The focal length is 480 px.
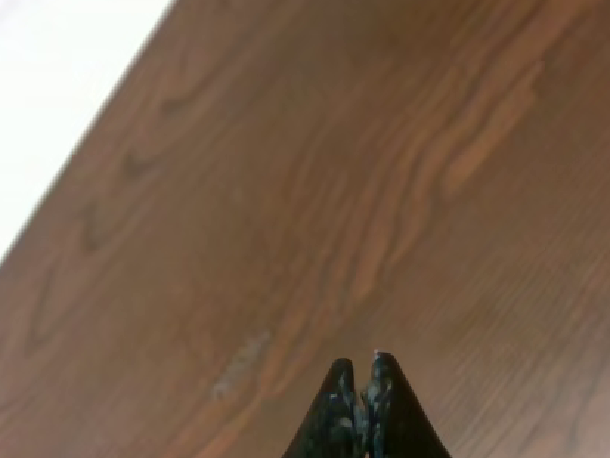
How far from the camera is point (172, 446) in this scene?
1.522 feet

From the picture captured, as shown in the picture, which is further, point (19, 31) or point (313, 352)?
point (19, 31)

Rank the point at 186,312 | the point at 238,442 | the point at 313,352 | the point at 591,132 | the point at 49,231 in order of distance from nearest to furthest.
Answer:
the point at 591,132, the point at 313,352, the point at 238,442, the point at 186,312, the point at 49,231

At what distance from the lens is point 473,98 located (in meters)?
0.358

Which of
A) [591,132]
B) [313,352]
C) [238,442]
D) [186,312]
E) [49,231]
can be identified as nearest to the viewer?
[591,132]

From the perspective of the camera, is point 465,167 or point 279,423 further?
point 279,423

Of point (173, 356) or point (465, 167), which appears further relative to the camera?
point (173, 356)

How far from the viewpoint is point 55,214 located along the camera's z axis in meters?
0.561

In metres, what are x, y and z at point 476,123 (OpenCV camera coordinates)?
(0.132, -0.081, 0.356)

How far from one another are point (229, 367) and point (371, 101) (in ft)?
0.872

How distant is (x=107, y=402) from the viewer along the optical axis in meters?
0.505

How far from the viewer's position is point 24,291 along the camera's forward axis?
1.888 feet

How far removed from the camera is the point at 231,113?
1.518ft

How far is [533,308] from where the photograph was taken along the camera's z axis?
1.073 ft

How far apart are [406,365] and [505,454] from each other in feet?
0.304

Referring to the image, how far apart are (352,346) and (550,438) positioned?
0.518ft

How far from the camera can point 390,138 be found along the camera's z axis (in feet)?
1.269

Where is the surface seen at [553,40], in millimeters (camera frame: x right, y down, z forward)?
(182, -138, 334)

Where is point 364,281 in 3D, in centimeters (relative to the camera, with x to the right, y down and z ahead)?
(4.9, 4.3, 38.8)

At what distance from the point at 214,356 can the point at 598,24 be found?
0.412 m

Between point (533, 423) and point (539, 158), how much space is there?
0.618 feet

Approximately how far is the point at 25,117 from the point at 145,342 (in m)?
0.249

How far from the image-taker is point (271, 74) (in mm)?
445
